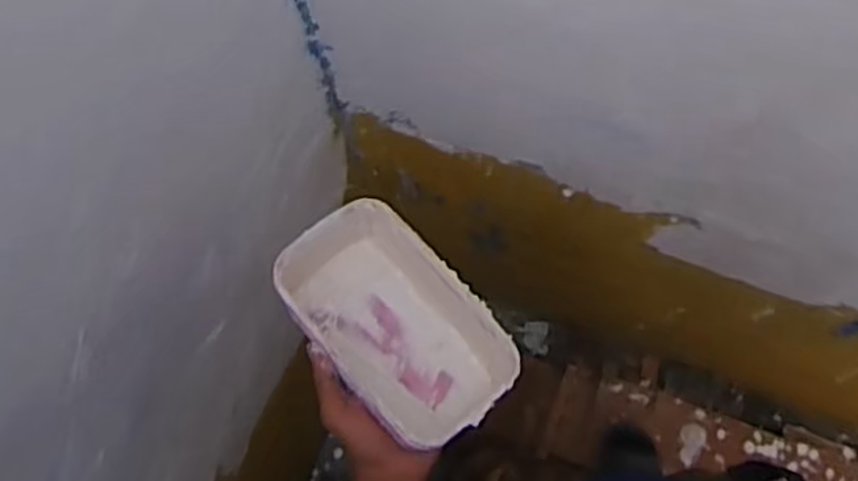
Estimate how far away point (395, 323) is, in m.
0.583
